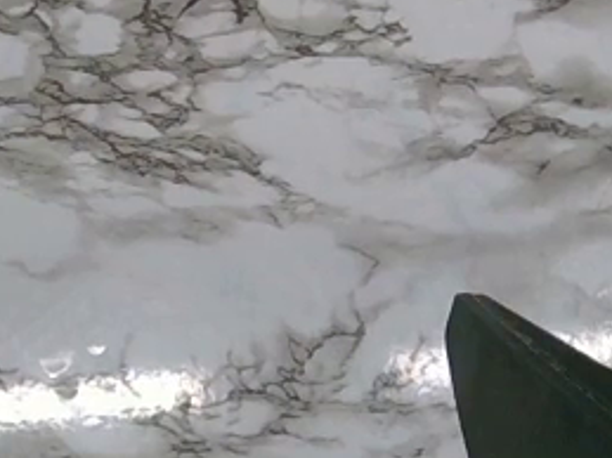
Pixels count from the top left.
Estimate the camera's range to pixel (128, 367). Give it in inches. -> 14 in
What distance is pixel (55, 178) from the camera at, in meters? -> 0.37 m
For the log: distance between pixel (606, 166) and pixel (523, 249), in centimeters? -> 5 cm
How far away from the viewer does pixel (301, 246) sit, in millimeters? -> 376 mm
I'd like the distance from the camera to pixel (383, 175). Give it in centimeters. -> 39 cm
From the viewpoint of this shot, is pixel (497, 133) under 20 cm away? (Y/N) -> N
